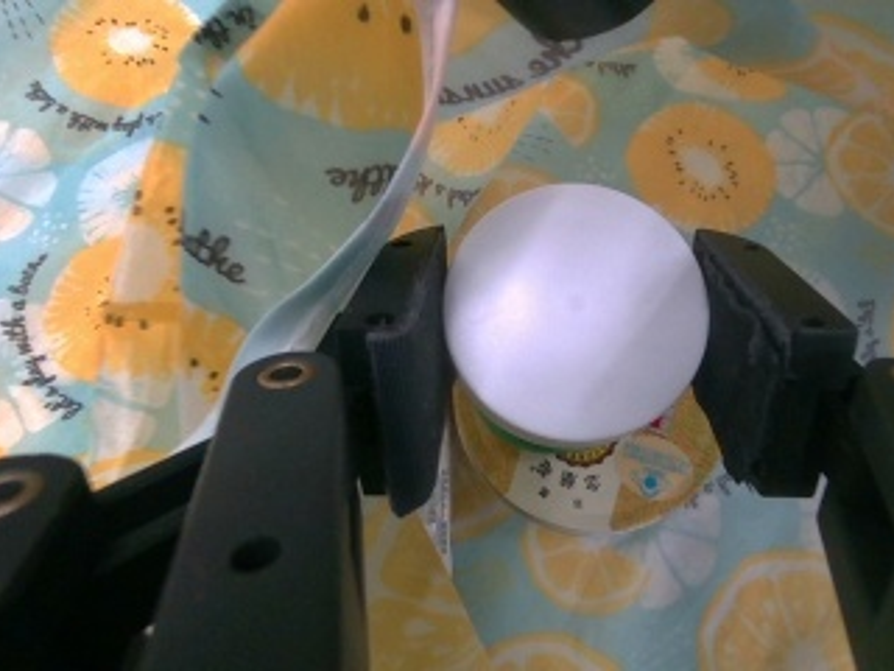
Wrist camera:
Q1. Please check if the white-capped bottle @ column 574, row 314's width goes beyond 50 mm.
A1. no

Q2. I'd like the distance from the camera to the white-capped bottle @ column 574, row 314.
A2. I'd estimate 8.4 cm.

